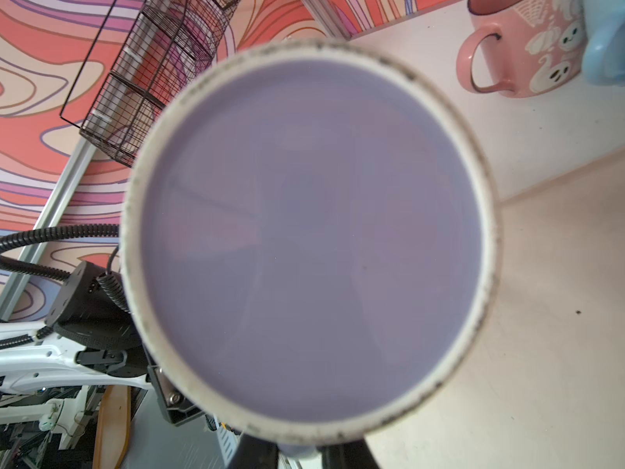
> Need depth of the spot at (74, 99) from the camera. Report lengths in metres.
about 0.480 metres
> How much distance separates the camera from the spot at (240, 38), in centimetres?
about 61.7 centimetres
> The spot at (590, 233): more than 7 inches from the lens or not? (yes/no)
yes
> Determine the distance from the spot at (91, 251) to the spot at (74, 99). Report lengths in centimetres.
about 30.4 centimetres
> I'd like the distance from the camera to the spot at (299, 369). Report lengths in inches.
about 2.4 inches
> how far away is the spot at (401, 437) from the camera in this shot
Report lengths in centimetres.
about 27.8 centimetres
